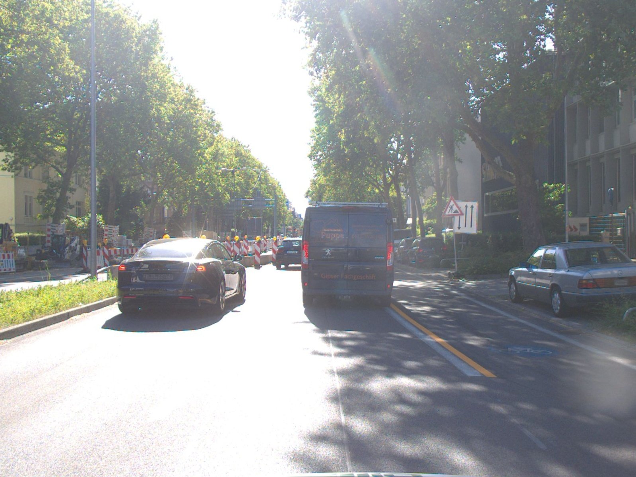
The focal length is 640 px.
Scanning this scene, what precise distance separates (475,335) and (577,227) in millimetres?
26011

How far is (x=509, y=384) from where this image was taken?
6835 mm

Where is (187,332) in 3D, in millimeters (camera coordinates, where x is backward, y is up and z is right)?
(-10426, -1447, -2104)

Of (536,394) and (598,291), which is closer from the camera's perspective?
(536,394)

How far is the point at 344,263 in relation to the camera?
13.5 m

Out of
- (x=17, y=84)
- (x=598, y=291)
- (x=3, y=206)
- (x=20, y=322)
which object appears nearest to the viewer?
(x=20, y=322)

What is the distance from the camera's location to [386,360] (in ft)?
26.8

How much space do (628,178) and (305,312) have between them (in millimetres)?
26692

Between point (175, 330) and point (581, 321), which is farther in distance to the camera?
point (581, 321)

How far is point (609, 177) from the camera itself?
116ft

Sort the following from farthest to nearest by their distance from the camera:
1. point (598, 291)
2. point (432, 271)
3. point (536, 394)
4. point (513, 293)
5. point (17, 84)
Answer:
1. point (17, 84)
2. point (432, 271)
3. point (513, 293)
4. point (598, 291)
5. point (536, 394)

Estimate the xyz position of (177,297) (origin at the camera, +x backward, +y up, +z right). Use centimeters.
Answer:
(-1131, -99, -245)

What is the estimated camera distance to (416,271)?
1134 inches

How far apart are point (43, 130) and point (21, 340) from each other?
45.0m

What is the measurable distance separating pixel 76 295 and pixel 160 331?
3771 mm

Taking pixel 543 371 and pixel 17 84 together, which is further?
pixel 17 84

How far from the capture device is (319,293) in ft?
44.2

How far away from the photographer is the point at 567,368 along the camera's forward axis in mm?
7781

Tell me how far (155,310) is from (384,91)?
1257 centimetres

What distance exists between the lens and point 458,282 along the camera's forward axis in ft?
71.9

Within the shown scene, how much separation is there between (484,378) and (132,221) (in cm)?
7578

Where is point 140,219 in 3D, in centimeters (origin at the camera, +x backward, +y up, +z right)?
(-8032, 221, -2196)

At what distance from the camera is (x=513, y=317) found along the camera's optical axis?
12.9 metres
